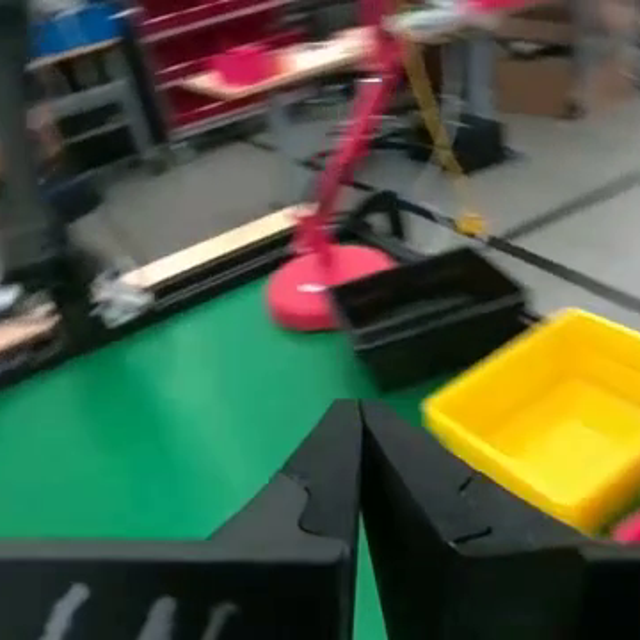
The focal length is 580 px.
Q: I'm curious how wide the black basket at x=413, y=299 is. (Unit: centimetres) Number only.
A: 15.0
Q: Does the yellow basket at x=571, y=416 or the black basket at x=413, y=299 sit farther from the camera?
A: black basket
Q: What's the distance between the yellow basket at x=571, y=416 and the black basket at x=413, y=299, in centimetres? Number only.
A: 18.7
